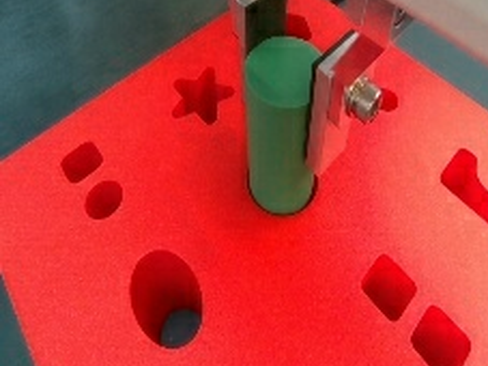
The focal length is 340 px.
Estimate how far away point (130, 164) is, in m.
0.174
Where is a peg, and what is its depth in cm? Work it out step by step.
Position in the image: (280, 128)
Opposite edges: (248, 125), (308, 125)
Apparent size = 308 - 248 = 60 px
Real size ≈ 2.4 cm
Distance from the camera = focal length · real size / apparent size = 340 · 2.4 / 60 = 13.6 cm
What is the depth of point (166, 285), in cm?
16.5
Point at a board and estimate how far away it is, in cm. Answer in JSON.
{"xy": [130, 201], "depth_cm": 16.3}
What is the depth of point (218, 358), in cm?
12.9
